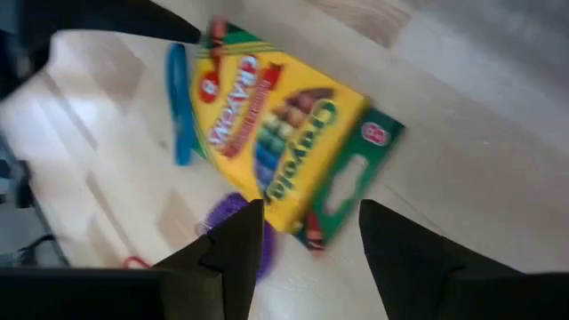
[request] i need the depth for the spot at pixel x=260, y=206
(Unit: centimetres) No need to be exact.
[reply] Approx. 10 centimetres.
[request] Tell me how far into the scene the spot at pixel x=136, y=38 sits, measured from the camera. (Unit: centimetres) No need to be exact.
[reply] Approx. 21 centimetres.
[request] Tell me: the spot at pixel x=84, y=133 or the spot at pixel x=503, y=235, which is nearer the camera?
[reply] The spot at pixel x=503, y=235.
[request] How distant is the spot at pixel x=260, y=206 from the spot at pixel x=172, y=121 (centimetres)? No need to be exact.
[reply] Approx. 12 centimetres.
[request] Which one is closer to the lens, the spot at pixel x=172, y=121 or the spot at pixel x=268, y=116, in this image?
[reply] The spot at pixel x=268, y=116.
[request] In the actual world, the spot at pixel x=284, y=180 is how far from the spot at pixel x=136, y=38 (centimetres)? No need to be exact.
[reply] Approx. 17 centimetres.
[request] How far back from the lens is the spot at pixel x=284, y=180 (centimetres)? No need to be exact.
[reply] Approx. 13 centimetres.
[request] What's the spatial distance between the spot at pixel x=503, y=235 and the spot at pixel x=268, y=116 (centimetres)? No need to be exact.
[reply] Approx. 10 centimetres.
